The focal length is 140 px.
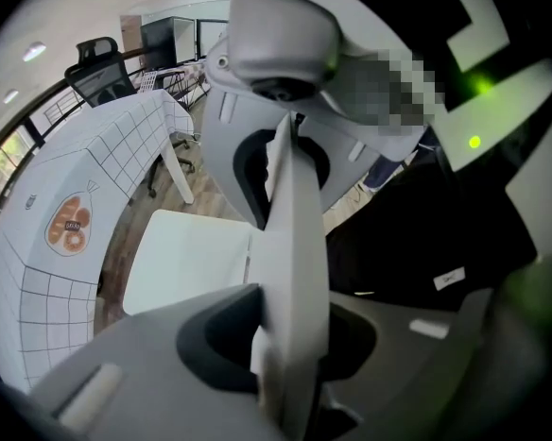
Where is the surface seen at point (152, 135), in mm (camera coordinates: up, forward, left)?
(321, 382, 467)

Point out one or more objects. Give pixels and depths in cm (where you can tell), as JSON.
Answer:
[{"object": "seat", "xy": [188, 256]}, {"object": "white backrest", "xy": [295, 218], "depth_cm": 8.4}]

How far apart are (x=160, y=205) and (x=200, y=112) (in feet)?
5.098

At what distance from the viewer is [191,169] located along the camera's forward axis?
3.408ft

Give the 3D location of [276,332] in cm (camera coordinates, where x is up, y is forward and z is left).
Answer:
(-6.3, 6.9, -0.1)

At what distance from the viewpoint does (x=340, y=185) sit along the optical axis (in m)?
0.084

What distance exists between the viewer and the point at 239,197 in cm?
10.0

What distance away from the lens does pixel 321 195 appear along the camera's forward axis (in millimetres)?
93

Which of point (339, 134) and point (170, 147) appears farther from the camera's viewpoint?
point (170, 147)

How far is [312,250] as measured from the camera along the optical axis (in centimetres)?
7.7

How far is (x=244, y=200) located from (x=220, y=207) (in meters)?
0.958

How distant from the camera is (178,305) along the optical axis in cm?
6.1

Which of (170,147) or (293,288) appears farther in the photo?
(170,147)

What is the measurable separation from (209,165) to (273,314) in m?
0.100

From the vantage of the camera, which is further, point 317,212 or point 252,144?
point 317,212

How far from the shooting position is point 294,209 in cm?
8.7

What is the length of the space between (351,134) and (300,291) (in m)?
0.079

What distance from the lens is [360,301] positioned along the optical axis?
0.071m
